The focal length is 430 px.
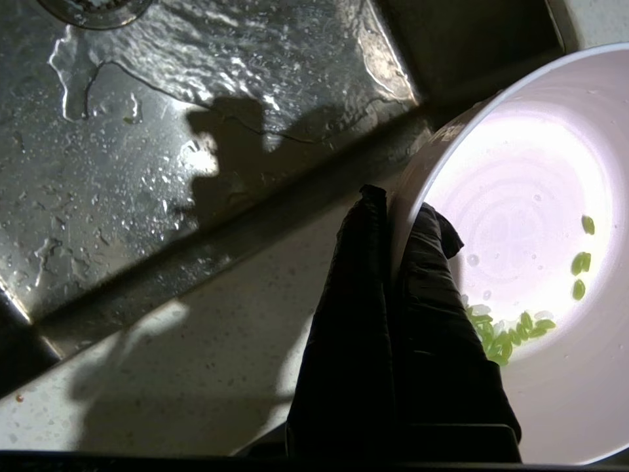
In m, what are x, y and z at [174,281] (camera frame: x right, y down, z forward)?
(-0.142, 0.047, 0.447)

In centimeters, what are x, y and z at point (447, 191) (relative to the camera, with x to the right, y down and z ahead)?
(4.8, -1.6, 15.2)

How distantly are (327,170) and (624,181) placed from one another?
12.48 inches

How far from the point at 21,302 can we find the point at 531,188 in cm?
47.0

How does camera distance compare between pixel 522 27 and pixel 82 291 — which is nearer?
pixel 522 27

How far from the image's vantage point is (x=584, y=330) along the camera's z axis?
0.517ft

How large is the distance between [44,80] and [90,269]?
0.181 m

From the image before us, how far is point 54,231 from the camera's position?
1.426 ft

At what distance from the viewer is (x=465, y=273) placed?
0.527 ft

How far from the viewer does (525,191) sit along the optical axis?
15.4 cm

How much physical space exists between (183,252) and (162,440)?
0.724ft

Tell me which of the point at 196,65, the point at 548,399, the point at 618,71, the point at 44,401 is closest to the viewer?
the point at 618,71

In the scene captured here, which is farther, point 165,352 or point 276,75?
point 276,75

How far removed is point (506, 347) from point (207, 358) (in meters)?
0.172

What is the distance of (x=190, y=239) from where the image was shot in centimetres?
45.0

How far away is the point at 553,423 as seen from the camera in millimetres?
145

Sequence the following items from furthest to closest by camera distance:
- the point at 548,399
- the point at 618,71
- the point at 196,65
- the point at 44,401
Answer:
the point at 196,65 > the point at 44,401 > the point at 548,399 > the point at 618,71

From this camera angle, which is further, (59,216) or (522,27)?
(59,216)

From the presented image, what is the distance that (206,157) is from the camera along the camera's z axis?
1.459 feet

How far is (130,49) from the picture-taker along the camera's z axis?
42.1 centimetres

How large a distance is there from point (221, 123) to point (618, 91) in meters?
0.372

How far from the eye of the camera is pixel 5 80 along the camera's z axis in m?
0.409

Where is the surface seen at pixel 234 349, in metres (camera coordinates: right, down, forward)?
(-0.048, 0.068, 0.262)
